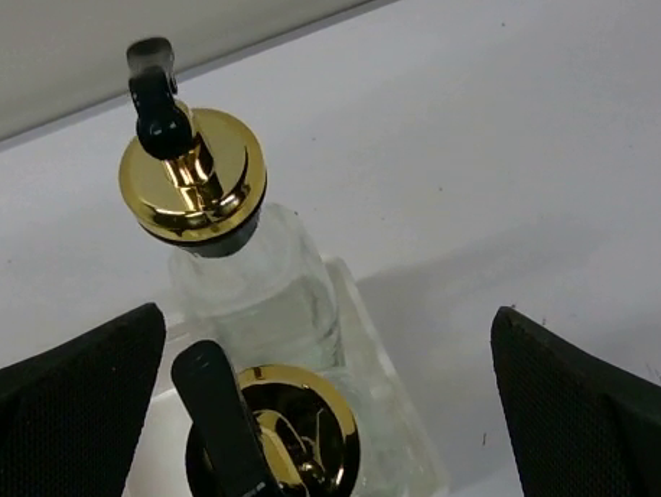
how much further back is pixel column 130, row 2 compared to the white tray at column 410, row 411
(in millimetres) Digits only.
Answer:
104
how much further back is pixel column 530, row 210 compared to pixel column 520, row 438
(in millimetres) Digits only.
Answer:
284
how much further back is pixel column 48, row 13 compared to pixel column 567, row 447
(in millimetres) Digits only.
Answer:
317
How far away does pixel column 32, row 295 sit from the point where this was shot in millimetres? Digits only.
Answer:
424
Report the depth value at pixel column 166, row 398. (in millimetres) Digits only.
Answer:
379
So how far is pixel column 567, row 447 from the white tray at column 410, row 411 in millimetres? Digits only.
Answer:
238
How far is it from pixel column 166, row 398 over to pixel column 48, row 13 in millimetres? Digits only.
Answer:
288
